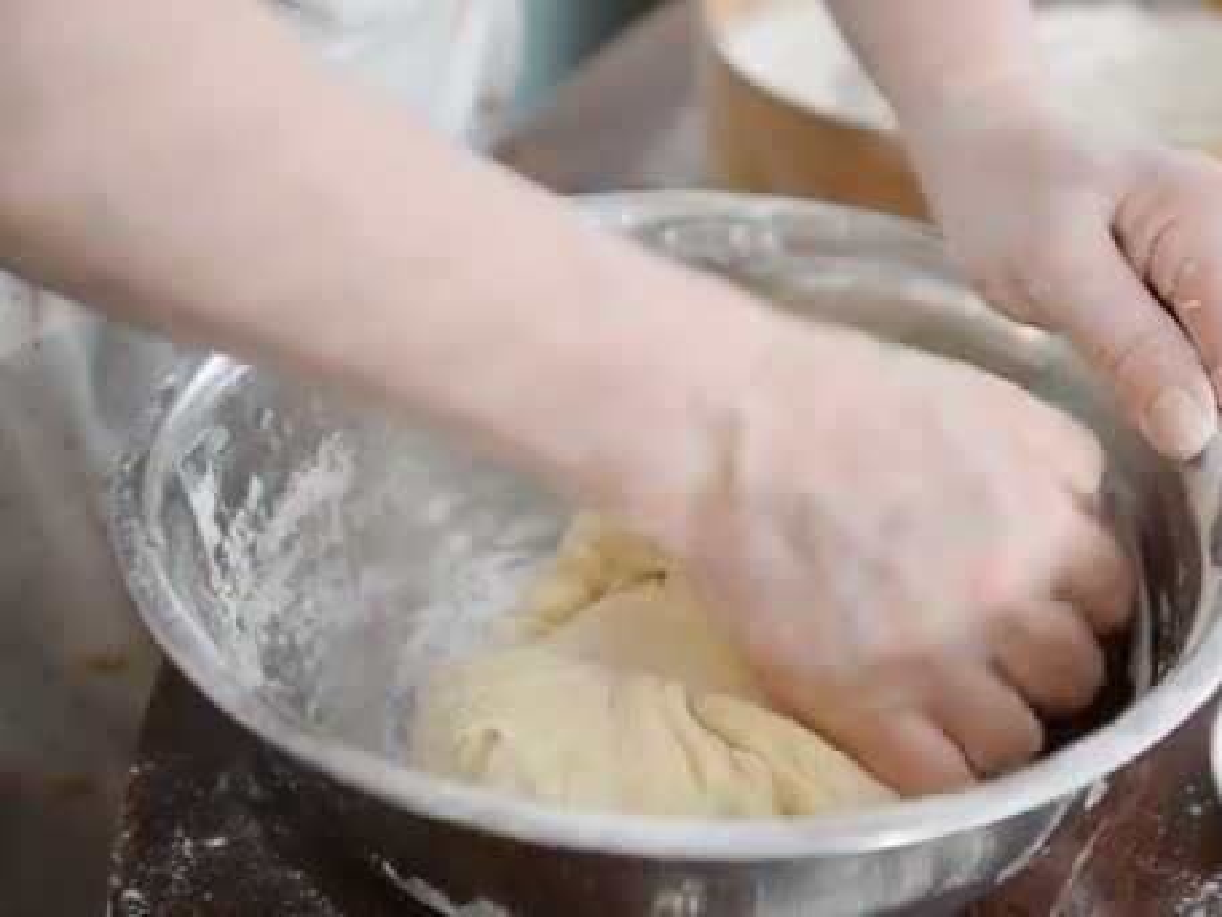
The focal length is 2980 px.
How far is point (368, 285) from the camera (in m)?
0.676
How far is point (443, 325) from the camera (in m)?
0.681
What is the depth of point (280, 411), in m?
0.832
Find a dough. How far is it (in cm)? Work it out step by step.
Position in the image: (628, 703)
Endpoints: (440, 671), (891, 795)
Size in the image = √((891 - 440)² + (795 - 671)²) = 468 px
True size ≈ 12.2 cm
Distance from the camera = focal length × true size / size in the image = 2980 × 12.2 / 468 = 77.7 cm
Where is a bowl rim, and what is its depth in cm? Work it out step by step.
Position in the image: (692, 835)
Endpoints: (154, 634), (1215, 690)
Size in the image = √((1215 - 154)² + (690 - 634)²) = 1062 px
True size ≈ 24.2 cm
Distance from the camera = focal length × true size / size in the image = 2980 × 24.2 / 1062 = 67.9 cm
